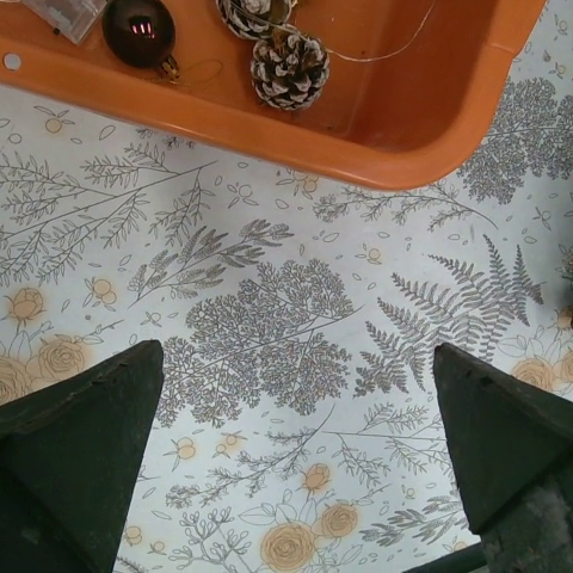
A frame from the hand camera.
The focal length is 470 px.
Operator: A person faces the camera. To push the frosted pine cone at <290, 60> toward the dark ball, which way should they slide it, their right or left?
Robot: right
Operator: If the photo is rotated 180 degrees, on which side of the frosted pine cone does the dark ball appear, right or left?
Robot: right
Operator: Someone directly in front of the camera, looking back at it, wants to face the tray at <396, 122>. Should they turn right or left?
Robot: left
